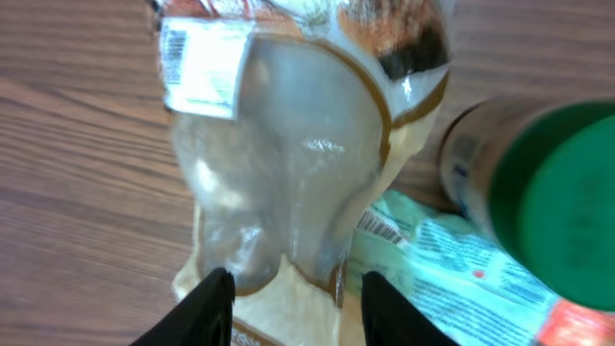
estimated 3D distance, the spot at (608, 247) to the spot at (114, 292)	26.7 cm
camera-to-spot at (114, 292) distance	21.9 cm
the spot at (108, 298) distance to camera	22.1 cm
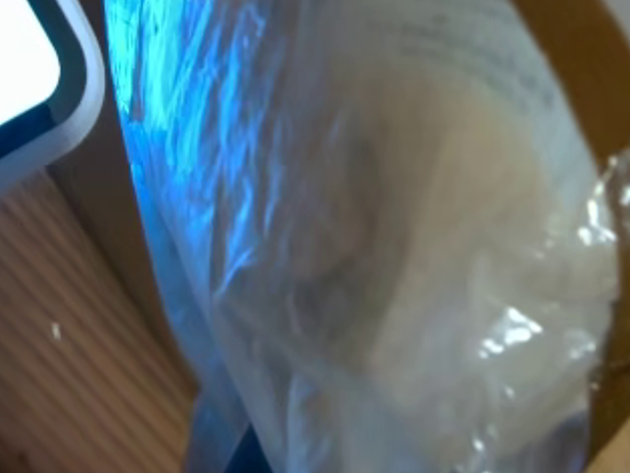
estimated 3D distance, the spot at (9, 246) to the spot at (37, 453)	7.3 cm
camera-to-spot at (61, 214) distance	25.7 cm
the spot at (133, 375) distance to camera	27.6 cm
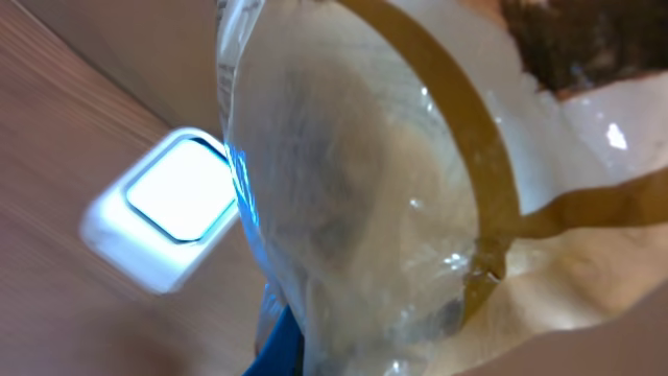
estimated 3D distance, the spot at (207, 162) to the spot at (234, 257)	11.4 cm
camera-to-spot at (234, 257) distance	36.2 cm
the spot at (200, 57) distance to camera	33.7 cm
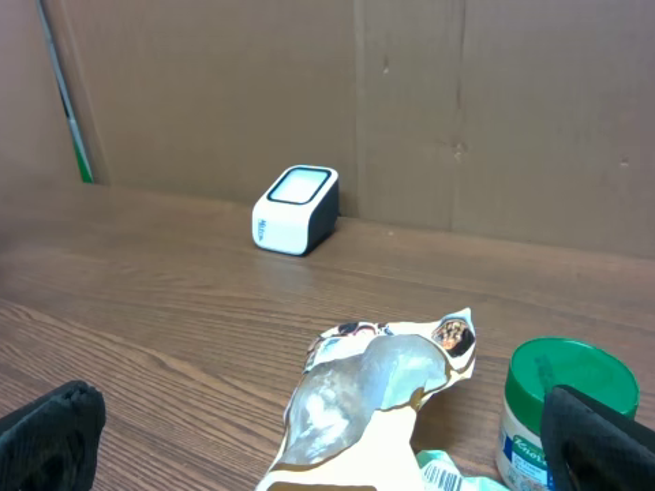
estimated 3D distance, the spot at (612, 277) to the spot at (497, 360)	21.8 cm
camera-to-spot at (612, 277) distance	49.5 cm
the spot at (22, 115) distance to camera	95.5 cm
